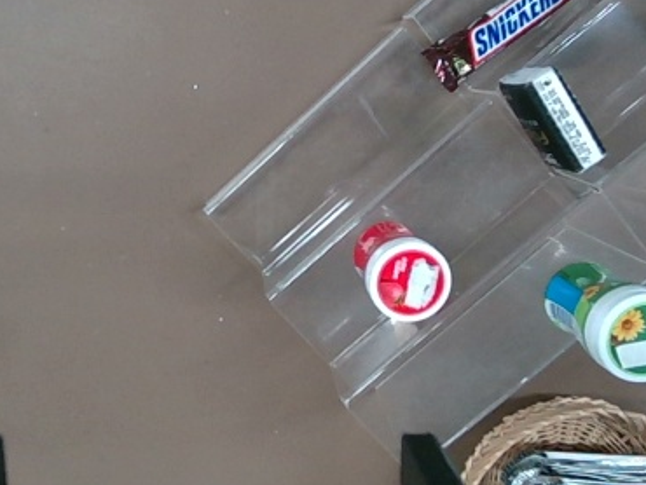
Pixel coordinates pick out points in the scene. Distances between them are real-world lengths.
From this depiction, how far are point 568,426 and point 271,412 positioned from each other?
0.863 feet

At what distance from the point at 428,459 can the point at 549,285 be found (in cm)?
36.8

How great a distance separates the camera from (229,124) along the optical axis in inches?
23.15

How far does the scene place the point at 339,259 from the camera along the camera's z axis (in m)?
0.608

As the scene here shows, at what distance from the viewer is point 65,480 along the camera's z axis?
0.653 m

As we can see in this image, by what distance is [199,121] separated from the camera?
586mm

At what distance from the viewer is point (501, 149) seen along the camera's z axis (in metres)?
0.610

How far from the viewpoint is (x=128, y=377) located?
63.2 centimetres

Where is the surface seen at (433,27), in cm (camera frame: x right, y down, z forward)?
(9.1, -17.8, 57.5)

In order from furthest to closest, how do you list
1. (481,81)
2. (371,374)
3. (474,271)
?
(474,271)
(481,81)
(371,374)

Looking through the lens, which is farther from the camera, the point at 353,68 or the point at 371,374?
the point at 353,68

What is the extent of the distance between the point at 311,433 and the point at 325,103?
30.4 centimetres

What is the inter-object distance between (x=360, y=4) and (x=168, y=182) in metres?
0.223

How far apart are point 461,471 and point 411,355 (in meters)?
0.214

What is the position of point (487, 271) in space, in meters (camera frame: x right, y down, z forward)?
(0.141, 0.024, 0.616)

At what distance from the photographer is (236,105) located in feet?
1.919

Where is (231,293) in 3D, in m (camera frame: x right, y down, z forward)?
(-0.082, 0.046, 0.620)

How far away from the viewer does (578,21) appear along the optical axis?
58.3cm

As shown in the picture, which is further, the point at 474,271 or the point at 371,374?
the point at 474,271

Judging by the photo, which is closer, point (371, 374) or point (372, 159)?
point (371, 374)

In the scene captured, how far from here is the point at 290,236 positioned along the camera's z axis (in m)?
0.607

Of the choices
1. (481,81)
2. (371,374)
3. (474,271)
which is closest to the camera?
(371,374)

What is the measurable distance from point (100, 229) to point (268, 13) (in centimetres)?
23.8
